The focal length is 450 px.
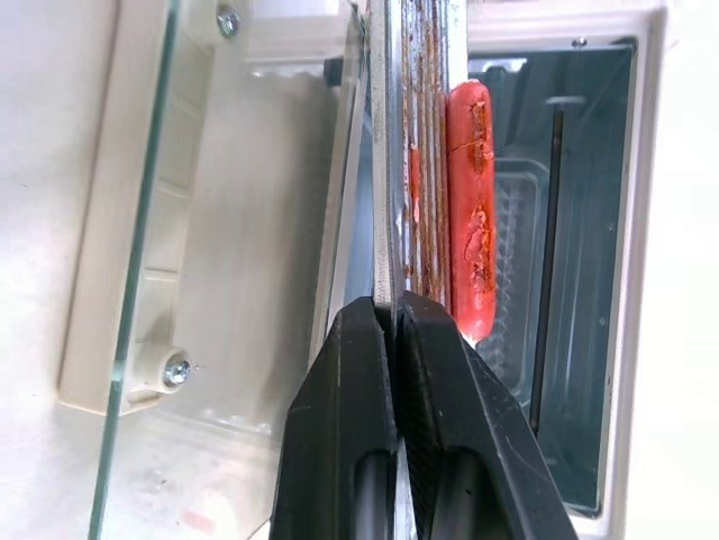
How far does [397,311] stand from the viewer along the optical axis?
0.08 meters

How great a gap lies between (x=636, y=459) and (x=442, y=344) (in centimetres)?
21.9

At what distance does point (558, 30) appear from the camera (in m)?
0.26

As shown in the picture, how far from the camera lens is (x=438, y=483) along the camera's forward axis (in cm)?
5.8

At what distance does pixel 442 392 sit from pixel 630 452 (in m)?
0.22

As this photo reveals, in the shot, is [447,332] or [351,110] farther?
[351,110]

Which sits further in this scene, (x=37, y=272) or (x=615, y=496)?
(x=615, y=496)

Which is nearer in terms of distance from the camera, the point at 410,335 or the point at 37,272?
the point at 410,335

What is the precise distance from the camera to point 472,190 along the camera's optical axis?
142 millimetres

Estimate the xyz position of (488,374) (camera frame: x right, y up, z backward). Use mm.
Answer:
(21, -16, -69)

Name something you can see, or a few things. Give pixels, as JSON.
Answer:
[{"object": "door", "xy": [214, 225]}]

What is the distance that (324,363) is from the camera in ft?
0.23

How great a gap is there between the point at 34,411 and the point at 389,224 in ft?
0.44

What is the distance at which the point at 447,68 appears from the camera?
0.497 ft

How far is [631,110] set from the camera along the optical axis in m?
0.23

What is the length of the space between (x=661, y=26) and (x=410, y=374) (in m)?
0.25

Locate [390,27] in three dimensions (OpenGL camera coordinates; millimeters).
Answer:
(7, 46, -84)

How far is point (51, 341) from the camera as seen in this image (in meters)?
0.14
